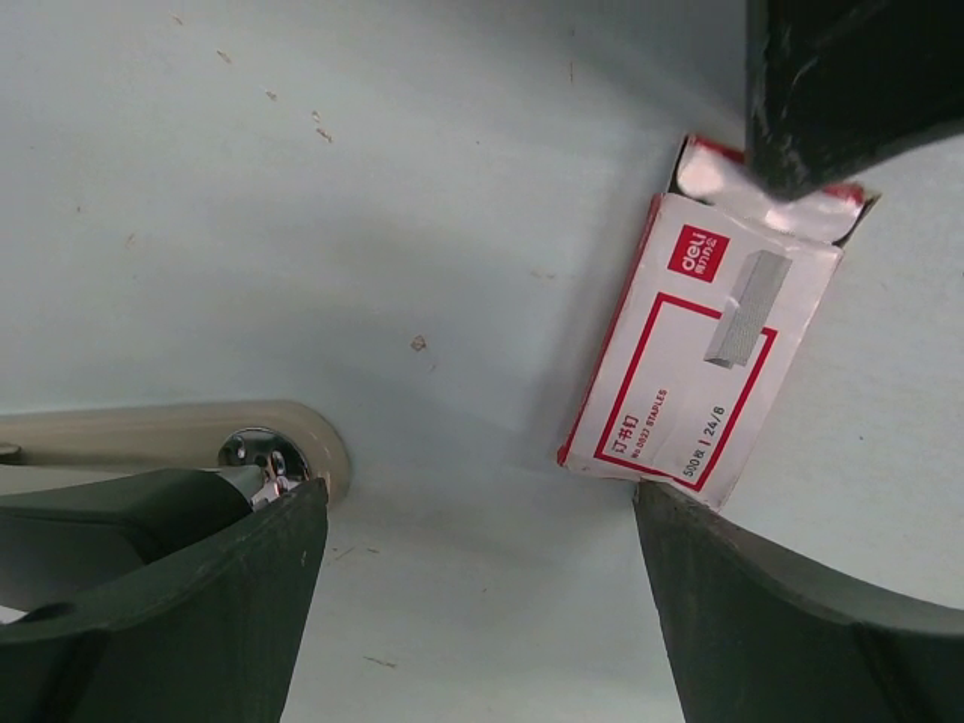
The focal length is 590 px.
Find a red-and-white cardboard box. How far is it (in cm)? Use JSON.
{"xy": [734, 264], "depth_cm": 11.8}
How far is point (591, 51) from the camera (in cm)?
11.9
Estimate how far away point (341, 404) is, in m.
0.162
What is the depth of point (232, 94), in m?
0.138
